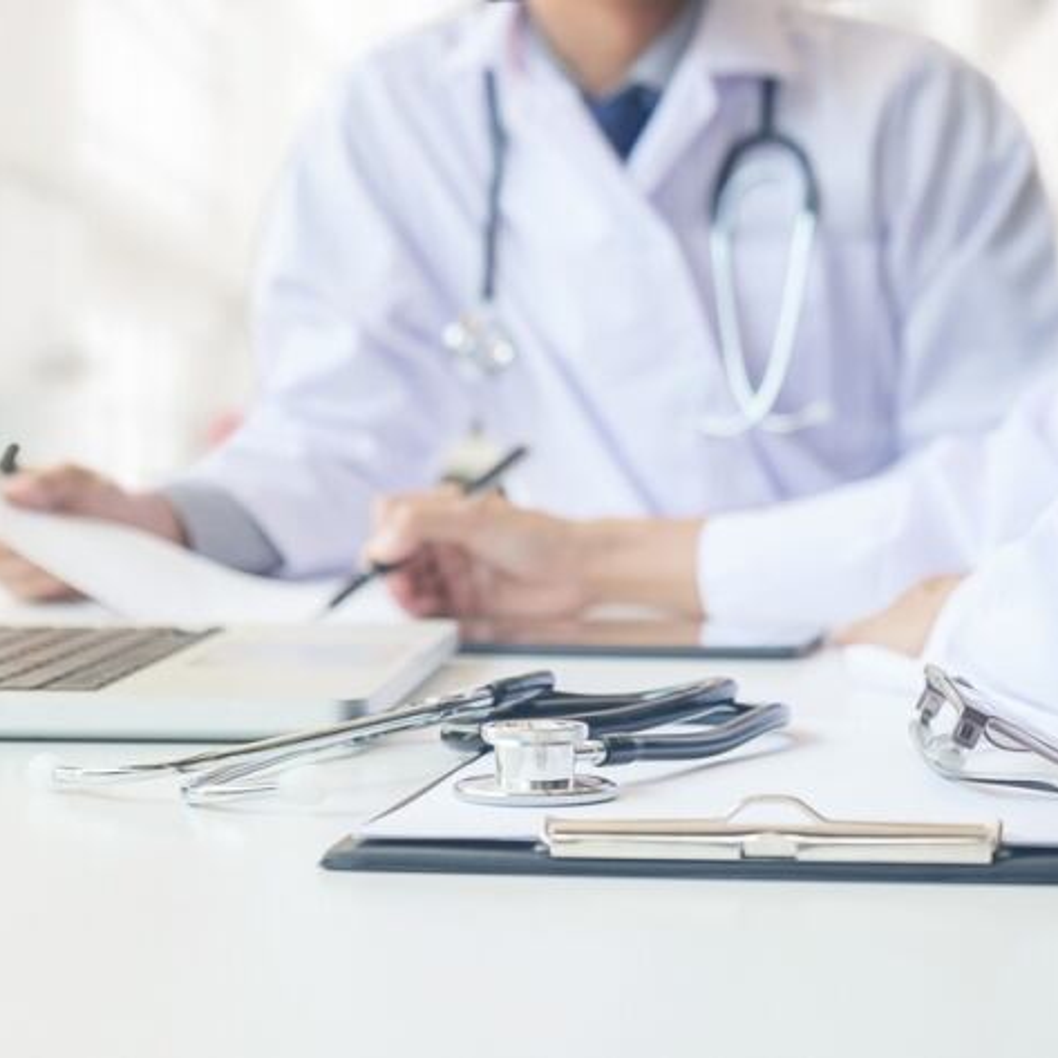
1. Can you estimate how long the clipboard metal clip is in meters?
approximately 0.114 metres
